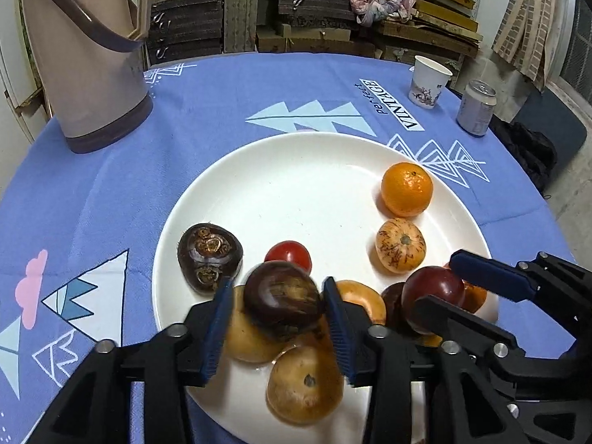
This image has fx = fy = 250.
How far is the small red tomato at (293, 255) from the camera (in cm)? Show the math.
Real size ≈ 2.7 cm
Edge pixels: (270, 248), (310, 260)
Size in the image = √((310 - 270)² + (260 - 248)²) = 42 px
Distance = focal length × real size / size in the image = 250 × 2.7 / 42 = 16.1 cm
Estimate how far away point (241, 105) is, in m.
0.327
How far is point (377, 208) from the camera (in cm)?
21.4
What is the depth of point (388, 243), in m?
0.163
